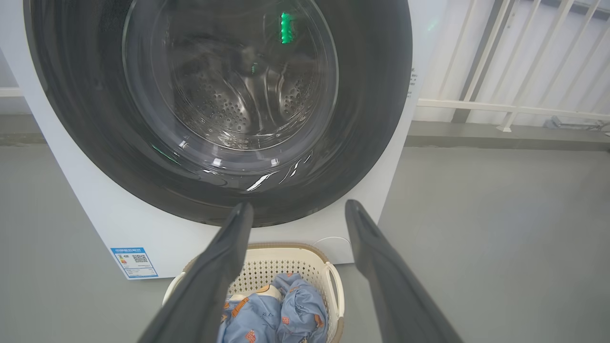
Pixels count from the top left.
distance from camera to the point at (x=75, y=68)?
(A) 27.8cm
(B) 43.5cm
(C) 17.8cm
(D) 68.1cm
A

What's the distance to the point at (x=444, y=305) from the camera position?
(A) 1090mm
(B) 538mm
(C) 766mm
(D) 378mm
B

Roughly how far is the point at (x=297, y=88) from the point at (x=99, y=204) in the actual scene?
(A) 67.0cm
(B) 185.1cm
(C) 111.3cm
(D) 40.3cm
D

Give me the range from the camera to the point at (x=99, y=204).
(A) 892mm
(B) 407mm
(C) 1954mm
B

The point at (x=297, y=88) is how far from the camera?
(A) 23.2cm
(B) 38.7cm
B

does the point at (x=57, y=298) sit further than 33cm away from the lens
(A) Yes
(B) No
A

